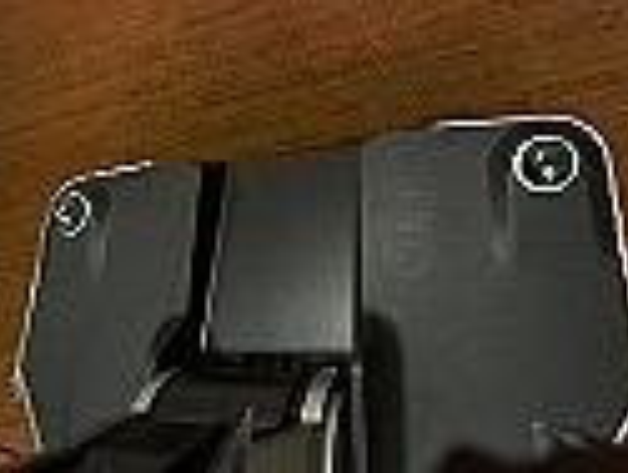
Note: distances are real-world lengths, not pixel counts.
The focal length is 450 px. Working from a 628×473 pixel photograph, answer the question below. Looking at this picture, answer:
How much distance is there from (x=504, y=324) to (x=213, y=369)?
264mm

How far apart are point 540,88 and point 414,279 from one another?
0.405 metres

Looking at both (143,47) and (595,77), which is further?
(143,47)

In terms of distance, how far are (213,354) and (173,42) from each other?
26.27 inches

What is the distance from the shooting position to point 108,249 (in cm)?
55.7

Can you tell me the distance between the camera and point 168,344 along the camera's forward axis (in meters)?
0.491

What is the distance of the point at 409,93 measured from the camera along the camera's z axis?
698mm

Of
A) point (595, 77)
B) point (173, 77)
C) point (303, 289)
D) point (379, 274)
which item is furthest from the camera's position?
point (173, 77)

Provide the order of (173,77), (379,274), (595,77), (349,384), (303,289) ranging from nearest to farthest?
(349,384) < (379,274) < (303,289) < (595,77) < (173,77)

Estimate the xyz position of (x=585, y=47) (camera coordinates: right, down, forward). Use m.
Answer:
(0.380, -0.265, 0.618)

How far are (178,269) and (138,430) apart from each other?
0.218 metres

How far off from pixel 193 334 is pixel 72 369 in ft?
0.512

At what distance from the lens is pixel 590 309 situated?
1.221 ft

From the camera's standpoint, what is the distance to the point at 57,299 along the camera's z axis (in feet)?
1.856

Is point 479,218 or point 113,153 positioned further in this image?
point 113,153

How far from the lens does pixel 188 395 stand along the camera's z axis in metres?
0.383

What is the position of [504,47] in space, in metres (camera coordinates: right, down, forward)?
(0.281, -0.278, 0.655)

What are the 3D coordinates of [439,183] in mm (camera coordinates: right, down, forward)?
(122, -51, 435)

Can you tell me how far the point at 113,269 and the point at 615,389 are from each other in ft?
1.714

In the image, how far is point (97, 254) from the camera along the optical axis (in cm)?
56.0

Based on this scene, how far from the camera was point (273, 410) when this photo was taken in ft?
1.123

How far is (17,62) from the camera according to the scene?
1.055 meters
